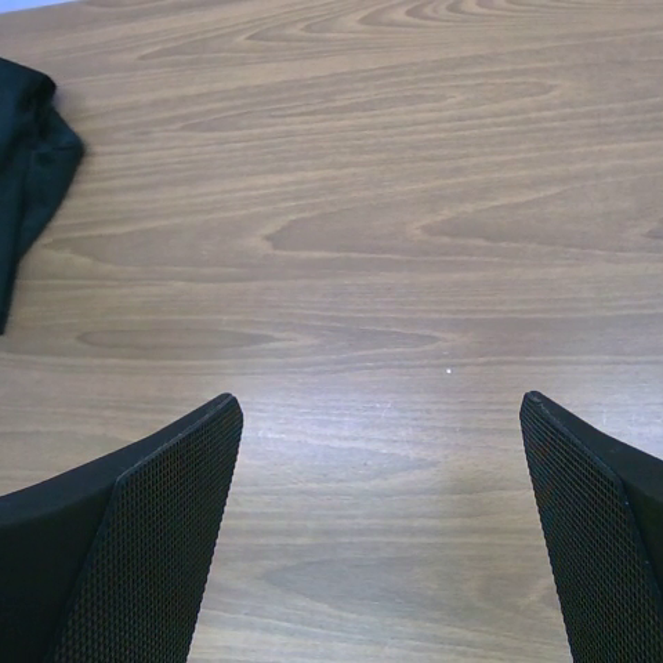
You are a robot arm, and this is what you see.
- From the wrist camera, does the black cloth seen at (15,151) show up left or right of the gripper?
- Left, I think.
- Does the TCP fall short of the black cloth seen at (15,151) after 20 cm along its heading?
- yes
